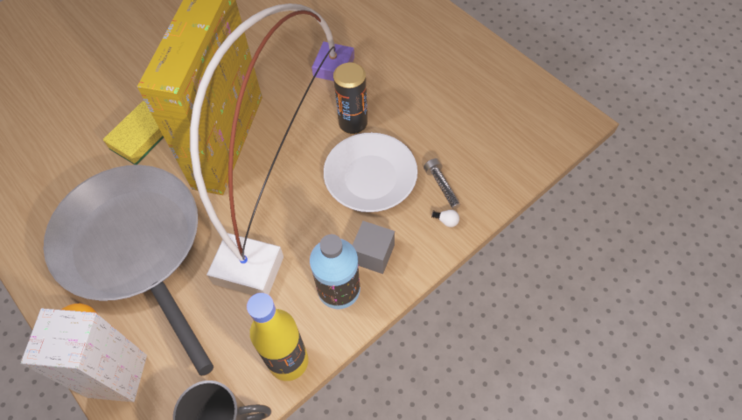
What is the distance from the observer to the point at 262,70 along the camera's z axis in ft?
3.852

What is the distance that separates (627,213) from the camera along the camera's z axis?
191.0 cm

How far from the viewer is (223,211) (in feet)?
3.357

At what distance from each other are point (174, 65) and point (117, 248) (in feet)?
1.103

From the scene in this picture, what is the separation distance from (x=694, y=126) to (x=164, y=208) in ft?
5.916

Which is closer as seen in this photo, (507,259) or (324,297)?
(324,297)

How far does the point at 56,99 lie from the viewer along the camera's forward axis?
114.9 centimetres

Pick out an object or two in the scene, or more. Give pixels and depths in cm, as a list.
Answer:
- can (351, 97): 100.3 cm
- cube (374, 247): 92.6 cm

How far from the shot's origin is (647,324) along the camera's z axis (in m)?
1.734

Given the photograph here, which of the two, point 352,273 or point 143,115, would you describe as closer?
point 352,273

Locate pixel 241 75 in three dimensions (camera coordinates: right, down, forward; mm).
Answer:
(-216, -225, 1020)

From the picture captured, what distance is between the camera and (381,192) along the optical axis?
1.031m

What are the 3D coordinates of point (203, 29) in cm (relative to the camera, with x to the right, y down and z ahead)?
(-23.7, -25.5, 86.1)

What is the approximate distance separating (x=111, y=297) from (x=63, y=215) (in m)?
0.178

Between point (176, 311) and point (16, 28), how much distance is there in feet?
2.524

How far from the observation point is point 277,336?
74.4cm

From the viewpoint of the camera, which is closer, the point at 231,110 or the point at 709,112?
the point at 231,110

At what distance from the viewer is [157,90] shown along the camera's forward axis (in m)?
0.810
